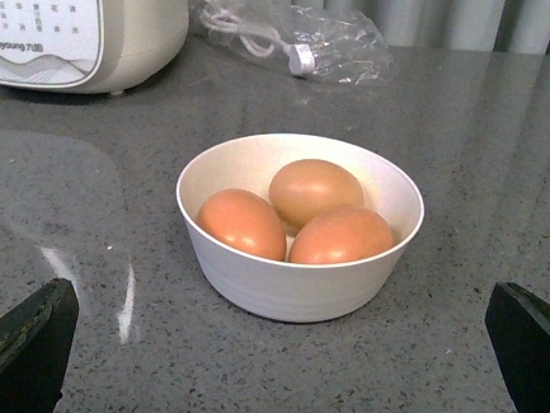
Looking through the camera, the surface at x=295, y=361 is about 224 mm away.
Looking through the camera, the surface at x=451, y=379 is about 223 mm away.
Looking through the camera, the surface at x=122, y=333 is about 228 mm away.
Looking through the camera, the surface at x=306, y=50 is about 516 mm away.
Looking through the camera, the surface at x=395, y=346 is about 236 mm away.
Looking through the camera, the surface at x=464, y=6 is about 641 mm away.
